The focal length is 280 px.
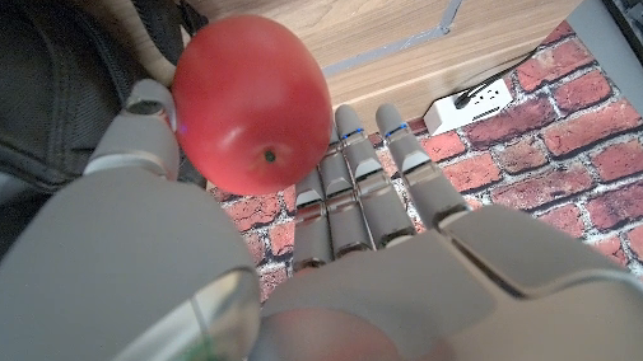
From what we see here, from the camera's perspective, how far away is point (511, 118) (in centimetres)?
59.2

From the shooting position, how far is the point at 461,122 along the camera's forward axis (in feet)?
1.89

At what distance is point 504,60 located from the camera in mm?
484

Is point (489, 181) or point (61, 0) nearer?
point (61, 0)

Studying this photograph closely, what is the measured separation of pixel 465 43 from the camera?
0.40 meters

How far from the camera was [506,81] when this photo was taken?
59.5cm

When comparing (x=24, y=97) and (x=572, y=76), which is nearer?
(x=24, y=97)

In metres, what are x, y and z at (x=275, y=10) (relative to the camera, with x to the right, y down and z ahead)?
(-0.040, -0.136, 0.246)

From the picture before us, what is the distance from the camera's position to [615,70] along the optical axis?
4.493 ft

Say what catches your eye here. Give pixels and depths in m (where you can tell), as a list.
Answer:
- ball (252, 103)
- backpack (15, 62): 0.125 m

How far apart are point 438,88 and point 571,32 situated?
1.088 ft

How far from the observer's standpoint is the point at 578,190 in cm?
53.4

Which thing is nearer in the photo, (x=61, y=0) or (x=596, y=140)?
(x=61, y=0)

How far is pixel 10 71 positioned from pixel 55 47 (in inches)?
0.97

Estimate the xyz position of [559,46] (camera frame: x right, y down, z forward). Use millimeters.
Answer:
(475, -247, 585)

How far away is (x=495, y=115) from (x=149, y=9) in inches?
25.40

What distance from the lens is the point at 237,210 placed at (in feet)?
1.92

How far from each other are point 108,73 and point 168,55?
36 millimetres
